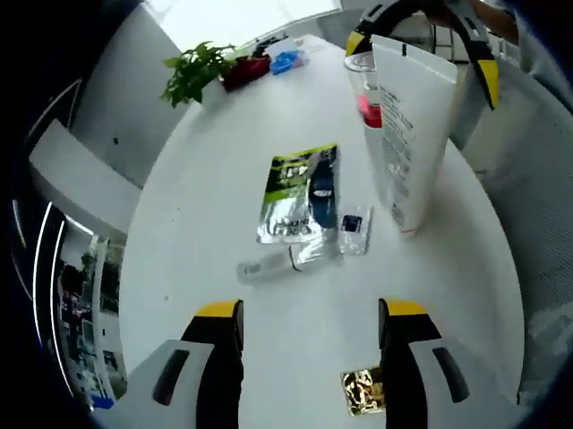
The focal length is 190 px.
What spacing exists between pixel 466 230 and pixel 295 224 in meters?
0.218

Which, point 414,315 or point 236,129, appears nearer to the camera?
point 414,315

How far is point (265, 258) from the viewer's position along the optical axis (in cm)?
21.7

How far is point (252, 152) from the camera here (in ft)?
1.215

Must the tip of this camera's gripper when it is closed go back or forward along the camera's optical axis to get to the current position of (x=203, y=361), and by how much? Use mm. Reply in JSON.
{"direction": "back", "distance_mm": 77}

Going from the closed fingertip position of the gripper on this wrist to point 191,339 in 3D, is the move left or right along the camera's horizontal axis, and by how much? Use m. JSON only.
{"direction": "left", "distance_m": 0.047}

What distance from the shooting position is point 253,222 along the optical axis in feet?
0.936

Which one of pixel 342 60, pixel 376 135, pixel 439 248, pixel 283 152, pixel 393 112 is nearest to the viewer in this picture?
pixel 393 112

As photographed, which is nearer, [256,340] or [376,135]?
[376,135]

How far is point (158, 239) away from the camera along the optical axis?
0.417 meters

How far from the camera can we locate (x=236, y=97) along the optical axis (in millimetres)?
623

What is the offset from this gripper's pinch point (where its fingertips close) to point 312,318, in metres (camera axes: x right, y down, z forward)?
(0.011, 0.061, 0.069)

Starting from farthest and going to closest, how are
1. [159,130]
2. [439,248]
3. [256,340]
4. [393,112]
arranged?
[159,130] → [256,340] → [439,248] → [393,112]

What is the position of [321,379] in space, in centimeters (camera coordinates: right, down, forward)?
(1.9, 17.9, 15.7)

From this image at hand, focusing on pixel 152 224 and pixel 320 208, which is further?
pixel 152 224

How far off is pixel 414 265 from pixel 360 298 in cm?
6.9

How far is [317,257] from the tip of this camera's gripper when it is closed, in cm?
9.8

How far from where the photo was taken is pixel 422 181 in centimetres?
8.8

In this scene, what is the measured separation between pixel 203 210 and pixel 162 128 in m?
2.423

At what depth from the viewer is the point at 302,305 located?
0.205 meters

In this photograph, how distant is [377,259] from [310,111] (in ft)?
1.075

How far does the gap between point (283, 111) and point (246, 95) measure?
1.080 feet

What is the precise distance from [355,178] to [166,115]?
2.579 metres

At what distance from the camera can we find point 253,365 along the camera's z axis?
190 mm

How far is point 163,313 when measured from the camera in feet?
0.976

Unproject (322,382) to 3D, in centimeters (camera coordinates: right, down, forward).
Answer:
(2.0, 18.2, 15.4)

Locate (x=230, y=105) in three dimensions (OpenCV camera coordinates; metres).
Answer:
(-0.291, -0.446, 0.601)
